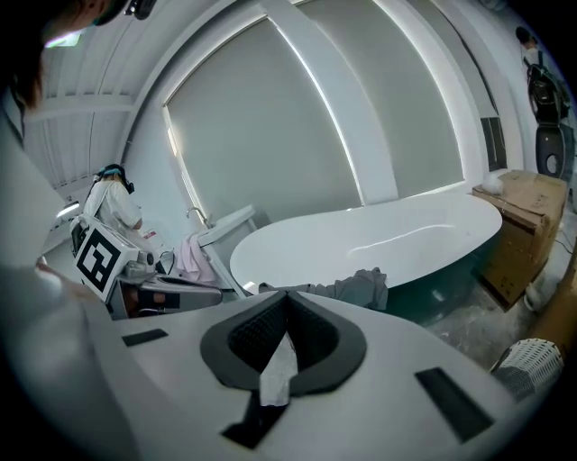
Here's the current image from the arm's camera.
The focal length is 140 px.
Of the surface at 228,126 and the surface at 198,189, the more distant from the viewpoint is the surface at 198,189.
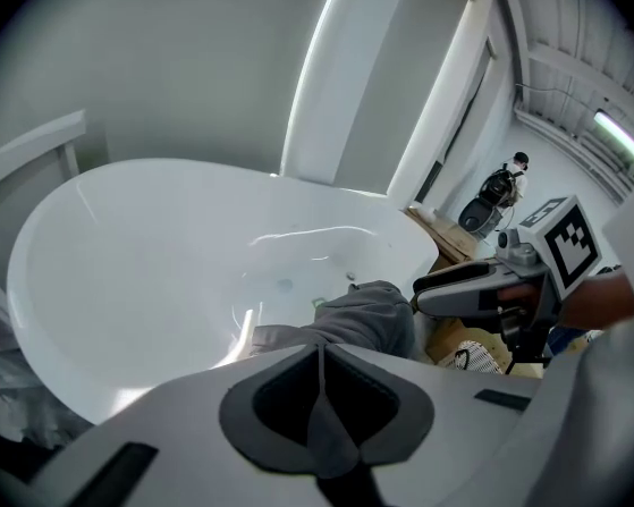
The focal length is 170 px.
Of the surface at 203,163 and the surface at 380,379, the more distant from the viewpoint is the surface at 203,163.
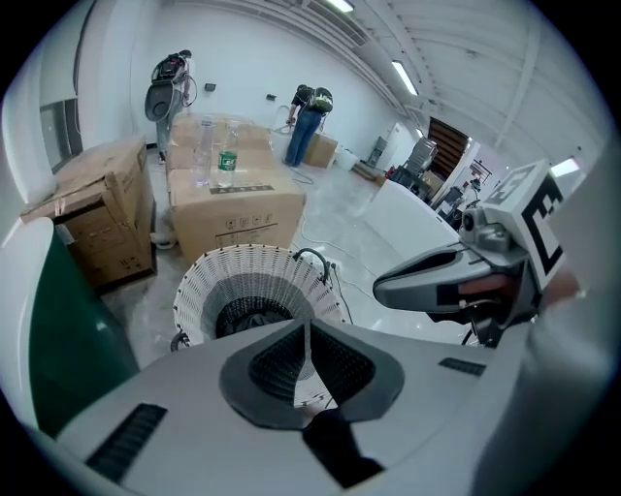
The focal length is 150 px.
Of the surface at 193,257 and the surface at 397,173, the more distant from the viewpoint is the surface at 397,173.
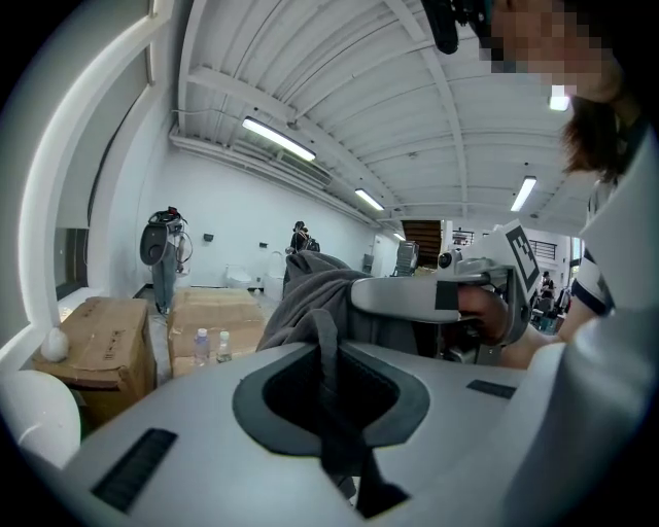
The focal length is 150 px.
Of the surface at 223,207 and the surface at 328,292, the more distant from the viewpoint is the surface at 223,207.
